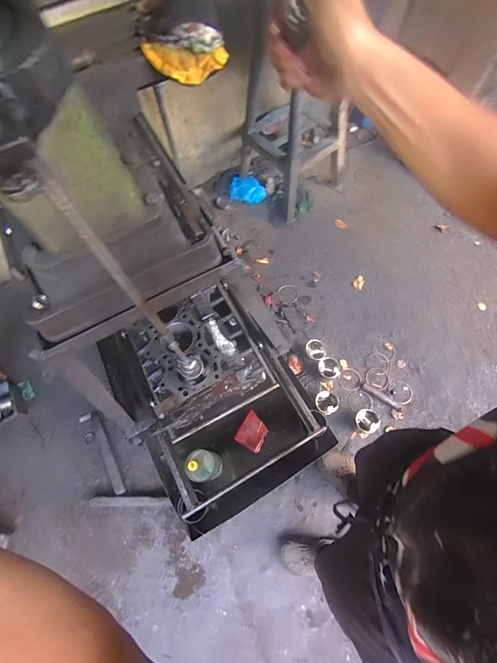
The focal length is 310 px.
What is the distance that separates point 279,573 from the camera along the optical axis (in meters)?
1.123

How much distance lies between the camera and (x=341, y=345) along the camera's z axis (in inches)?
55.50

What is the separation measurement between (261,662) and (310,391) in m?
0.919

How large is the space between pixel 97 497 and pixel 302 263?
1.355 m

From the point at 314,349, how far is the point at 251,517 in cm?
70.2

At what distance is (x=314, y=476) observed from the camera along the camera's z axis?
3.975 ft

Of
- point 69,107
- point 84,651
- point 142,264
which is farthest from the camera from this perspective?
point 142,264

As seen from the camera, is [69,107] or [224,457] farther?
[224,457]

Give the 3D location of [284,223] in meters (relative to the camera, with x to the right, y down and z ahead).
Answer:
(0.185, -0.558, 1.608)

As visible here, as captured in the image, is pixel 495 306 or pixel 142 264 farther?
pixel 495 306

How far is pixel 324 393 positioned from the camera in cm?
126.6

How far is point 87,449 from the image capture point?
129.4 cm

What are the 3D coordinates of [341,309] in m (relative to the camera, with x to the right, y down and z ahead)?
(0.437, -0.104, 1.477)

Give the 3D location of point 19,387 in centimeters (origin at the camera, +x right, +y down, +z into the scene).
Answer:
(-101.6, 24.9, 138.4)

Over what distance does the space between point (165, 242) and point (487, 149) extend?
48.0 centimetres

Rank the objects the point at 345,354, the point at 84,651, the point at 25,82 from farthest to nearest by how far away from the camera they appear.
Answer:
the point at 345,354 → the point at 25,82 → the point at 84,651

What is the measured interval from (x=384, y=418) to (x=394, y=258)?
2.574ft

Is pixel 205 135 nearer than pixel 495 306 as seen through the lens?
No

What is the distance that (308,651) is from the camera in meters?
1.034

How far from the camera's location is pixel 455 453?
0.285m

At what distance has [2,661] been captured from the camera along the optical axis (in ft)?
0.338

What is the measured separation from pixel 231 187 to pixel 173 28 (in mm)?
1186

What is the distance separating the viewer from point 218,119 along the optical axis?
154.2cm
